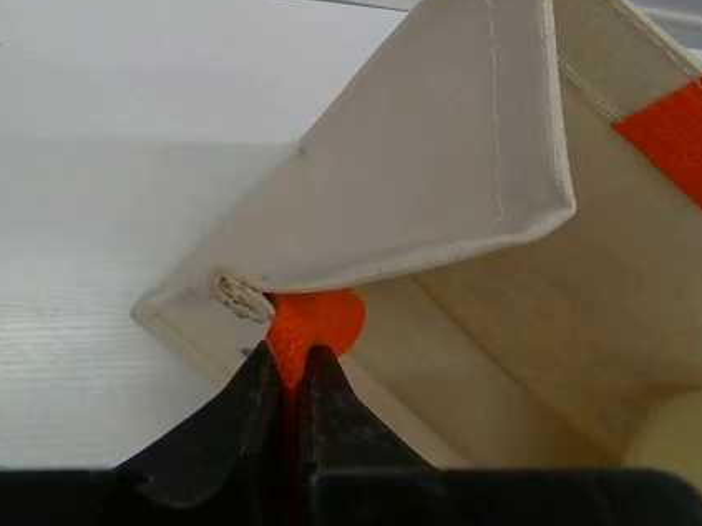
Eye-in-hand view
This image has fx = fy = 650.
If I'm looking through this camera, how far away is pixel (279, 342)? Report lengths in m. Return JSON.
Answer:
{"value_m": 0.126}
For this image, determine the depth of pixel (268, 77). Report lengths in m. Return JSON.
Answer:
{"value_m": 0.394}
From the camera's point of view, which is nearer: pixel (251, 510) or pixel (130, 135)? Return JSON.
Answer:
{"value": "pixel (251, 510)"}
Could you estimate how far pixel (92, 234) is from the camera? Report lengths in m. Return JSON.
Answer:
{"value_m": 0.355}
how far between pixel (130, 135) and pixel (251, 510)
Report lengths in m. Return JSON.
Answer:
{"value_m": 0.329}
